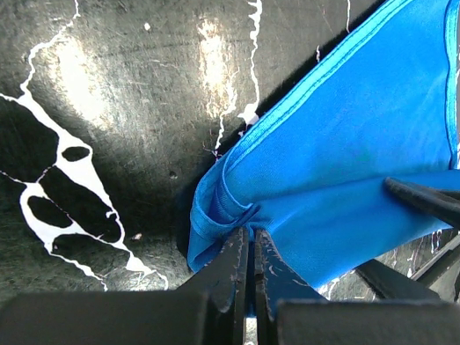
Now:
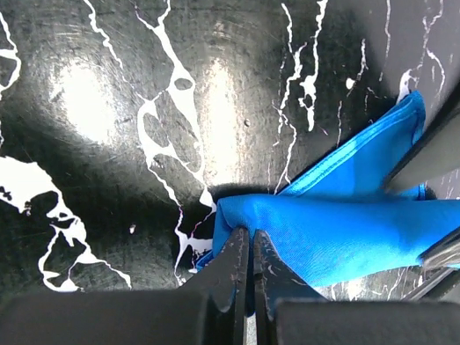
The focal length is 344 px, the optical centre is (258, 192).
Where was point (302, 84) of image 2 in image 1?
[240, 115]
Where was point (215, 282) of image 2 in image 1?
on the gripper
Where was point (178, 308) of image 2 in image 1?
on the gripper
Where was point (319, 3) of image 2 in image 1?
[251, 16]
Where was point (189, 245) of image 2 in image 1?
hidden
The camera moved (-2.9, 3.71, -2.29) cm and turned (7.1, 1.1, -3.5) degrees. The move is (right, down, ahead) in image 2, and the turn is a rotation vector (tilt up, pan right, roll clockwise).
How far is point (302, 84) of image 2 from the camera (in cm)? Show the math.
Match in image 1: (240, 115)
Lens distortion: small
With the camera's turn undone = (240, 115) rotated by (-7.1, -1.1, 3.5) degrees = (237, 158)
Shift in y = 158 − 84 = 74 px
Pixels from centre = 158 − 192 = -34 px
Depth = (focal length × move down − pixels from centre × move ahead) ÷ shift = (344 × 3.71 − (-34) × (-2.29)) ÷ 74 = (1276.24 − 77.86) ÷ 74 = 1198.38 ÷ 74 = 16.2 cm
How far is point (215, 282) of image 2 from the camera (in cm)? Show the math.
Match in image 1: it moves with the camera, so can't triangulate
Depth ≈ 8.7 cm
